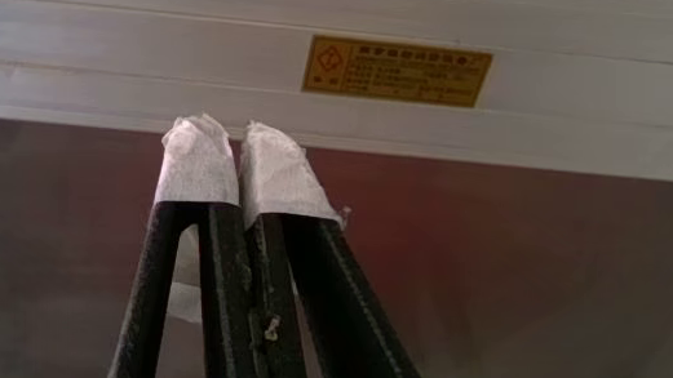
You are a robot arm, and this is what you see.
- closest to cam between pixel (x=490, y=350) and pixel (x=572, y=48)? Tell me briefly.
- I'd say pixel (x=572, y=48).
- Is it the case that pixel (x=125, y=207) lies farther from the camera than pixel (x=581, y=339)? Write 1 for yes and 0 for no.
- 0
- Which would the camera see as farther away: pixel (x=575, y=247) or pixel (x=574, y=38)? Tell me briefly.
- Pixel (x=575, y=247) is deeper.
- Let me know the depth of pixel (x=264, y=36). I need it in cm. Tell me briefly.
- 39.3 centimetres.
